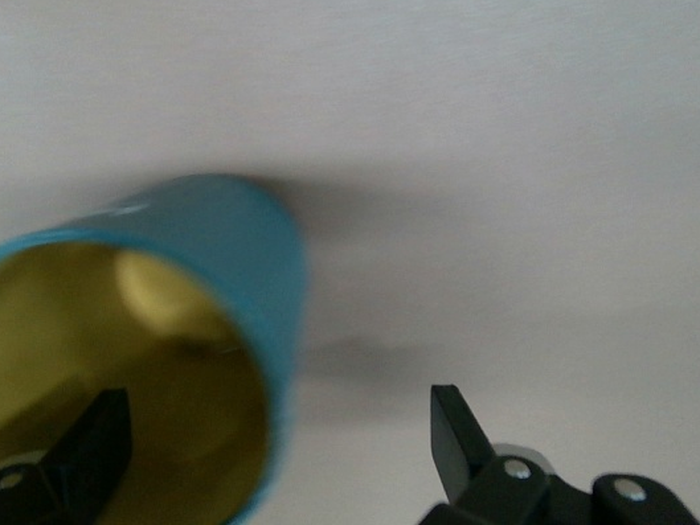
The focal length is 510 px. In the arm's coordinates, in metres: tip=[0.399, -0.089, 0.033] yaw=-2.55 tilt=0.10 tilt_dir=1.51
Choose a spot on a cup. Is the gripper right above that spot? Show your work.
Cup: pixel (166, 294)
Where the gripper would land: (280, 395)
Gap right in the picture ≈ -0.047 m
Gap up in the picture ≈ 0.021 m
Picture right, in the arm's axes = (cos(yaw), sin(yaw)) = (cos(-2.55), sin(-2.55)) = (-0.830, -0.558)
Picture up, in the arm's axes = (-sin(yaw), cos(yaw)) = (0.558, -0.830)
Move = gap right * picture right + gap up * picture up = -0.047 * (-0.830, -0.558) + 0.021 * (0.558, -0.830) = (0.051, 0.009) m
New position = tip + move = (0.399, -0.089) + (0.051, 0.009) = (0.450, -0.080) m
Distance to move = sqrt(0.051^2 + 0.009^2) = 0.052 m
Lined up (within 0.02 m)? 0.052 >= 0.02, so no
